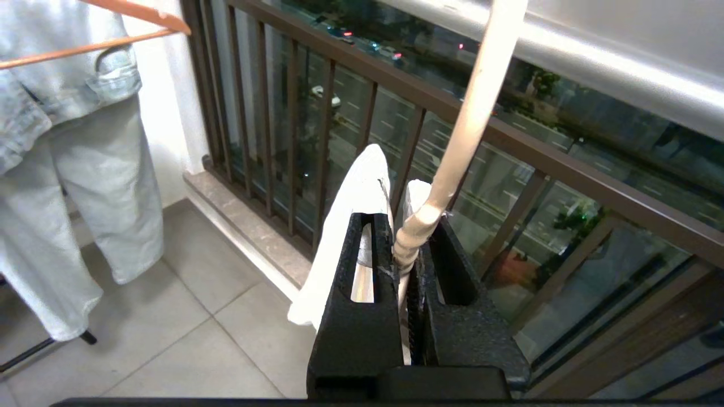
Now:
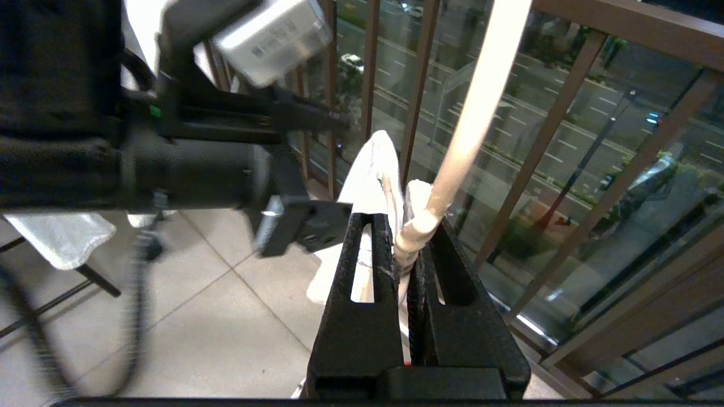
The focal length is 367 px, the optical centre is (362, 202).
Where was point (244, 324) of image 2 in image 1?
[223, 373]
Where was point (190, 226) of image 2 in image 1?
[171, 272]
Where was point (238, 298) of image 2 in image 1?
[218, 346]
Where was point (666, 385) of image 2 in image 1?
out of view
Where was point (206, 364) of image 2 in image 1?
out of view
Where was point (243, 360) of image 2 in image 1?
out of view
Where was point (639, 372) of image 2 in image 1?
out of view
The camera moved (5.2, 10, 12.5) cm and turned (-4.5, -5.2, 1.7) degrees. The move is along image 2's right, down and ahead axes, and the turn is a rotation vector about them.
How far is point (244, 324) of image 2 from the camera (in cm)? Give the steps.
Same point in image 1: (223, 373)
Lens distortion: small
With the camera's turn undone = (223, 373) rotated by (4.5, 5.2, -1.7) degrees = (268, 338)
Disparity in x = 268 - 244 = 24 px
Pixels from centre = 268 - 362 = -94 px
Depth = (focal length * move right - pixels from centre * move ahead) / disparity = (367 * 5.2 - (-94) * 12.5) / 24 = (1908.4 - (-1175)) / 24 = 3083.4 / 24 = 128.5 cm
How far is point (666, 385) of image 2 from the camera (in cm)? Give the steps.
Same point in image 1: out of view, so can't triangulate
Estimated depth ≈ 65.3 cm
